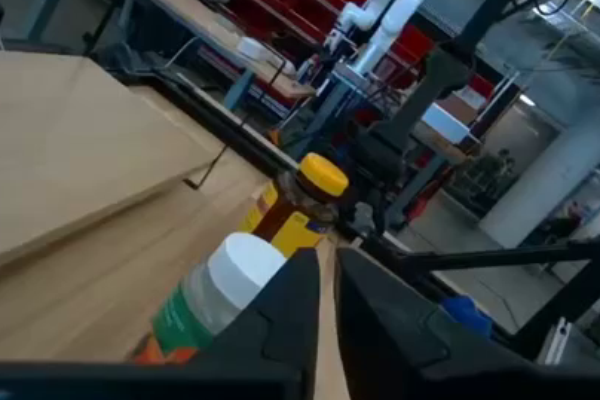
Q1. What is the separation between the fingertips and the bottle seen at [291, 216], in centimeters? Round it. Leave out the unit.
A1. 32

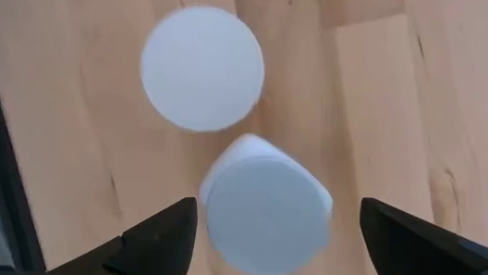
Q2. What is the separation between the fingertips and the white cap seen at [201, 56], in centimeters? Round it. Leave out the unit.
A2. 6

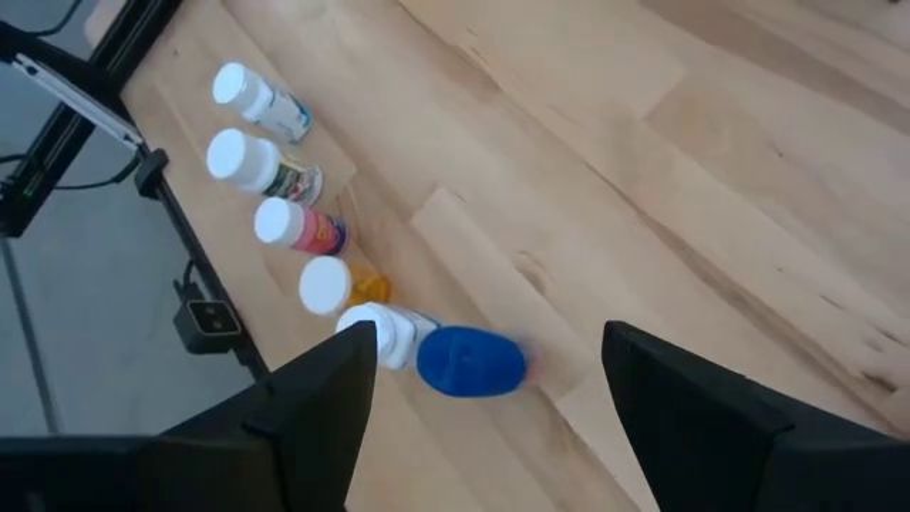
Q3. What is the separation between the fingertips and the blue bottle seen at [472, 363], in centimeters? Round it. Leave out the unit.
A3. 16

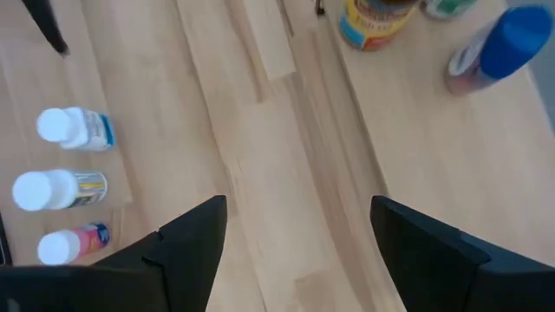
Q4. What is the separation between the fingertips and the white cap seen at [58, 245], in centimeters? Round it. Leave out the unit.
A4. 34

